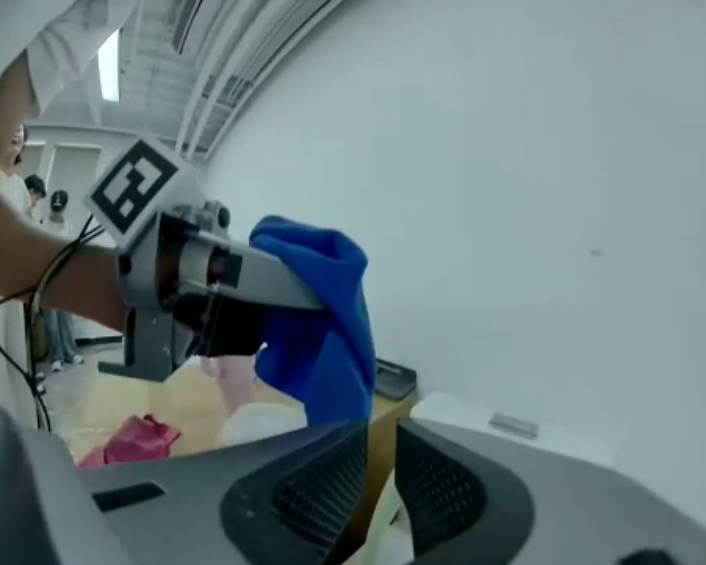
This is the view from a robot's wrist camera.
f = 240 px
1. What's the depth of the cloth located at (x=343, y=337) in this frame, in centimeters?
about 15.2 cm
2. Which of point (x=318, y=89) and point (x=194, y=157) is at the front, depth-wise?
point (x=318, y=89)
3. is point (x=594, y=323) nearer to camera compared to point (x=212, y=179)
yes
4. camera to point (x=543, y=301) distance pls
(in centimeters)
about 41.1 cm
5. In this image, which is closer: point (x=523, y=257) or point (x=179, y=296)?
point (x=179, y=296)
